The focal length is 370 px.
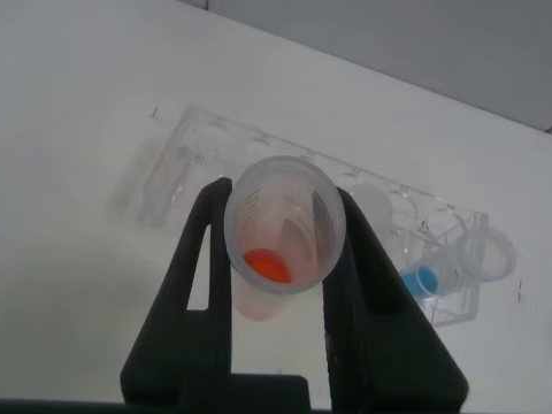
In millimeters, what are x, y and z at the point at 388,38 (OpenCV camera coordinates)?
(112, -169, 387)

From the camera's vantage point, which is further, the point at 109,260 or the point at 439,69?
the point at 439,69

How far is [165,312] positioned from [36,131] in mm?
335

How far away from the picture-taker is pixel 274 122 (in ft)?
1.238

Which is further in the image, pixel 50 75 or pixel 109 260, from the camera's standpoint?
pixel 50 75

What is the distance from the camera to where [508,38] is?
0.354 m

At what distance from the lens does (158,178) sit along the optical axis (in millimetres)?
332

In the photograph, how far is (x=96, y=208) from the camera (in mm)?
311

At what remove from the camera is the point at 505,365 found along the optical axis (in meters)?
0.316

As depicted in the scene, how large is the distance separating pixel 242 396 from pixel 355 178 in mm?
319

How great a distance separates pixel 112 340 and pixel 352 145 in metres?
0.280

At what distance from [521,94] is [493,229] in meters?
0.144

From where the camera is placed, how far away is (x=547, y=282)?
0.354 meters

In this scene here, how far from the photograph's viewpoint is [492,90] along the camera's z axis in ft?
1.324

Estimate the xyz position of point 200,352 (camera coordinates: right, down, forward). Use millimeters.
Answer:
(-15, 29, 72)

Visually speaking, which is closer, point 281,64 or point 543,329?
point 543,329

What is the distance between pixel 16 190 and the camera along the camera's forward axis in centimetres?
30.6
